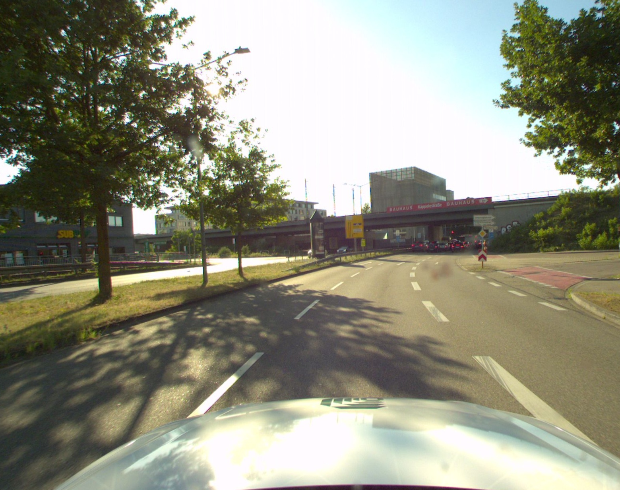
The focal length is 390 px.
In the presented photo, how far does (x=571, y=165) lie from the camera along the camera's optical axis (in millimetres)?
10719

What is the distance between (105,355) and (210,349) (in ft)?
4.93

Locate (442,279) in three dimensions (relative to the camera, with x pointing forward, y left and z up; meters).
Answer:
(18.05, -6.43, -1.64)

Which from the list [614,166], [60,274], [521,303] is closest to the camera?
[614,166]

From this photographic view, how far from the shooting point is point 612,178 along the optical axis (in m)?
9.19

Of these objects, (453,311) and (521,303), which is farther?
(521,303)

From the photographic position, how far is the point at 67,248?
38030 mm

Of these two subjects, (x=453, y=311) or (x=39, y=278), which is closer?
(x=453, y=311)

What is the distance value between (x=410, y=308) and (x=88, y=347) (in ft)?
23.4

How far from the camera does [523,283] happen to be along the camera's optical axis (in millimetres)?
15696

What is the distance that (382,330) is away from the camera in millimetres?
7406

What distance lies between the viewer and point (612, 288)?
1283 centimetres

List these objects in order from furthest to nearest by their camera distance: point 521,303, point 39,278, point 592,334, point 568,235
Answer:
point 568,235 > point 39,278 > point 521,303 > point 592,334

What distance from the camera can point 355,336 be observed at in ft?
22.7

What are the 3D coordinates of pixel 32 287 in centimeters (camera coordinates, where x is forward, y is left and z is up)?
(1982, 1314, -200)

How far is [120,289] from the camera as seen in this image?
1483 cm

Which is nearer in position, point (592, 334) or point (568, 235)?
point (592, 334)

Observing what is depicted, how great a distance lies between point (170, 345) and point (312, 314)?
363 cm

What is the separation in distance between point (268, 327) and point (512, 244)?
45.6 meters

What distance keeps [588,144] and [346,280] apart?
37.4 feet

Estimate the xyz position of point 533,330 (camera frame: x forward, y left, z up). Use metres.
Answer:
(6.92, -4.26, -1.60)

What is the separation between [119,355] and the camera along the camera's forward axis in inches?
237

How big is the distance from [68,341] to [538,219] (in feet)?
170
